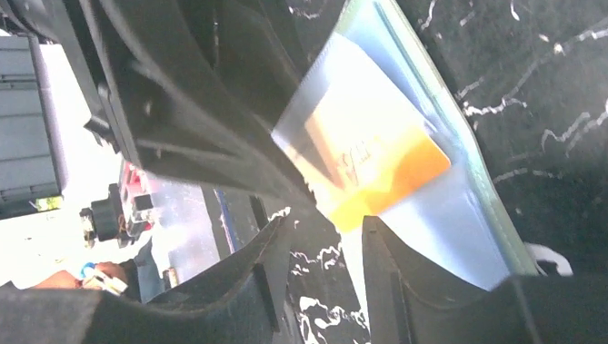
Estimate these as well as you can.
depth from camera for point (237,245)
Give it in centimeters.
39.5 centimeters

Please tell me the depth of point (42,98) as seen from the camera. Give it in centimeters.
216.6 centimeters

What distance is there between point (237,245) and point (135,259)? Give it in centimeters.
79.3 centimeters

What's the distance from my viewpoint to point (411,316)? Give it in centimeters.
6.5 centimeters

